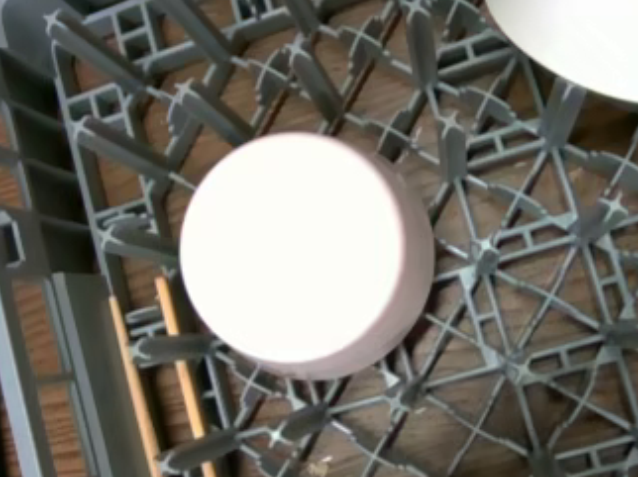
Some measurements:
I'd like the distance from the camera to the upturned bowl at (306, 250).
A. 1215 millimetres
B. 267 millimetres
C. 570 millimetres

B

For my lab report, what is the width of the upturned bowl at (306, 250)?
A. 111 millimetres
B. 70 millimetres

A

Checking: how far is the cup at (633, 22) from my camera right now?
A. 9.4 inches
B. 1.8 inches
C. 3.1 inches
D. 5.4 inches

A

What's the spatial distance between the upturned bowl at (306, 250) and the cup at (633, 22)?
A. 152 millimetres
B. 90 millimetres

A

